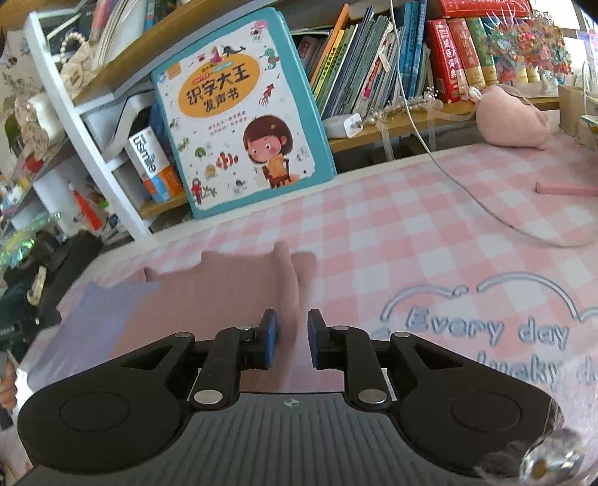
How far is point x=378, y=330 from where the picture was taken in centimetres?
16.6
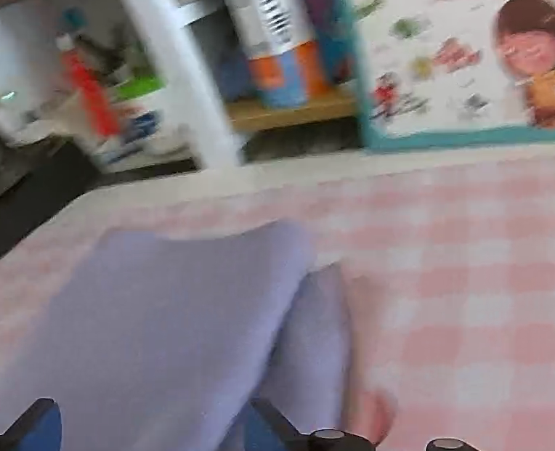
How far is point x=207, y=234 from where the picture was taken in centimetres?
43.9
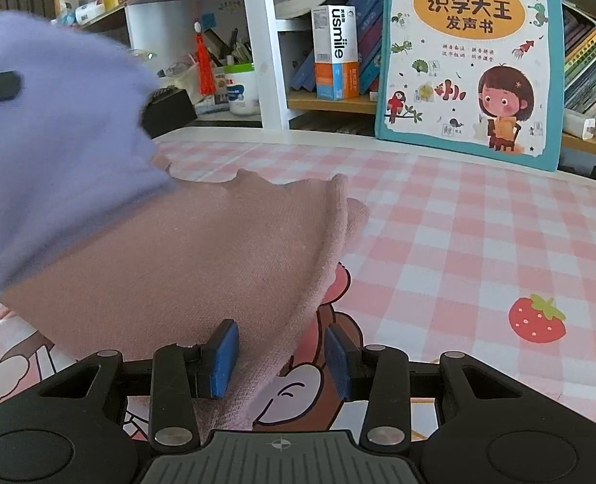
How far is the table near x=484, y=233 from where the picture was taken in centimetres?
24.8
